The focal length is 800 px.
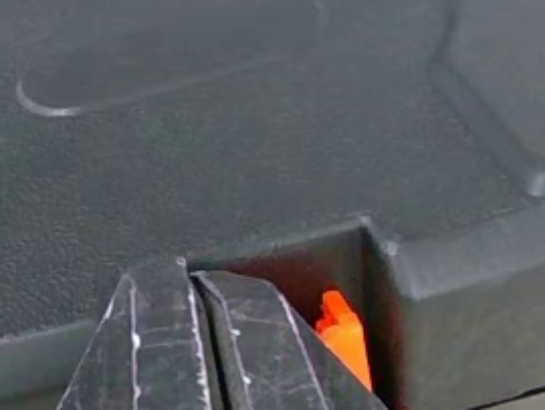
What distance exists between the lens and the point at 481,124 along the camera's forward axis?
0.130 metres

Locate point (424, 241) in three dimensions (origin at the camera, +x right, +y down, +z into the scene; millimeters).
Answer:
(20, 5, 115)

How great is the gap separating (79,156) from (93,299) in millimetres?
33

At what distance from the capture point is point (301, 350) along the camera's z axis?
0.079 metres

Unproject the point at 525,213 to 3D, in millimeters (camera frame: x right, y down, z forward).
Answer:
(34, 1, 118)

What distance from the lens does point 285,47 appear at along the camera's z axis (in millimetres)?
153

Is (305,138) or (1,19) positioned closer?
(305,138)

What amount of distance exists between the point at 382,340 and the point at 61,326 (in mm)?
48

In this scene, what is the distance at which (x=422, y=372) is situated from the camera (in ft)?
0.396

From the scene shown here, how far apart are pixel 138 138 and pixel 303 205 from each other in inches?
1.32

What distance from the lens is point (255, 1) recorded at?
0.550 feet

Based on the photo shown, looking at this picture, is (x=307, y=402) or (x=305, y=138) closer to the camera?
(x=307, y=402)

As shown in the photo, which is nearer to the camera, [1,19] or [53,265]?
[53,265]

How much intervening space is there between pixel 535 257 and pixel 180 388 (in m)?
0.063

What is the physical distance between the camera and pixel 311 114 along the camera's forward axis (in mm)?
136

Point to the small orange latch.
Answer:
(346,338)

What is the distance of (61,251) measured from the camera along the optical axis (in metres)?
0.116

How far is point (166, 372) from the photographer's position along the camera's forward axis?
0.072m
